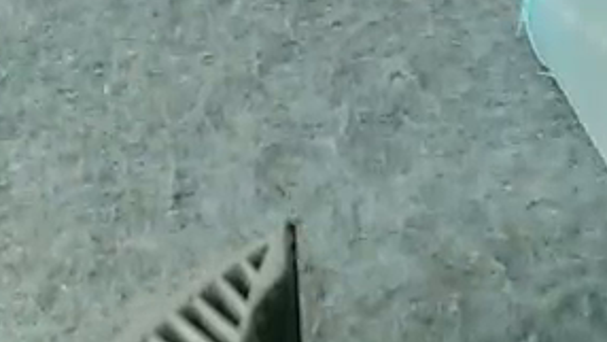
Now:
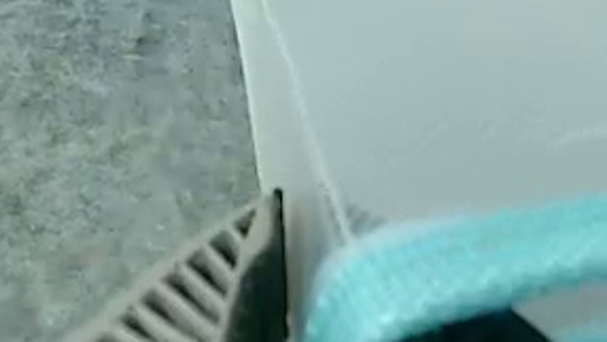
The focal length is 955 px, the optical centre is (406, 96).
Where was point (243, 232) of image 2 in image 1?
on the gripper
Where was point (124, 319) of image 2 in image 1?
on the gripper
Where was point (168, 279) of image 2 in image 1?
on the gripper
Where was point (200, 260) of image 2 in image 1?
on the gripper
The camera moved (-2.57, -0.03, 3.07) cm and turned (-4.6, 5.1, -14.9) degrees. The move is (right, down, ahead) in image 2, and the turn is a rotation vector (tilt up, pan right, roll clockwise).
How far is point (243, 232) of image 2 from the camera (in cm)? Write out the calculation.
Match in image 1: it moves with the camera, so can't triangulate
Depth ≈ 12.3 cm
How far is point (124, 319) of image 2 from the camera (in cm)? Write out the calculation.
Match in image 1: it moves with the camera, so can't triangulate
Depth ≈ 10.2 cm
